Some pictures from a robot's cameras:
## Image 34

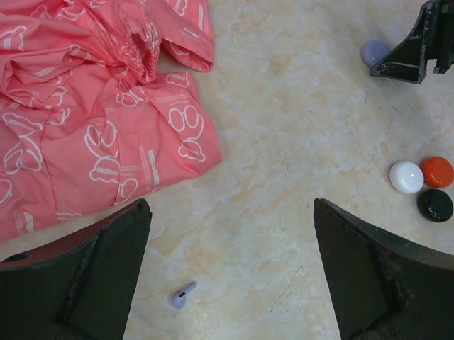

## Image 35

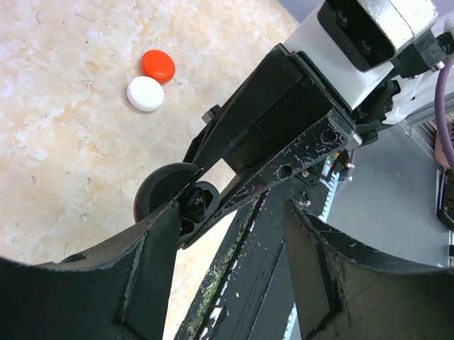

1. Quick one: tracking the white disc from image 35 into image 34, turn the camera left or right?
right
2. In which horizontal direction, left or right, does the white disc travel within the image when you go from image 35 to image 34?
right
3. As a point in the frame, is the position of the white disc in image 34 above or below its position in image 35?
below
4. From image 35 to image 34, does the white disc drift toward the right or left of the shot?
right
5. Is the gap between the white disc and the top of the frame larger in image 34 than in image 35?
yes
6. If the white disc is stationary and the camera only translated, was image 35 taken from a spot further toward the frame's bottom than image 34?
yes
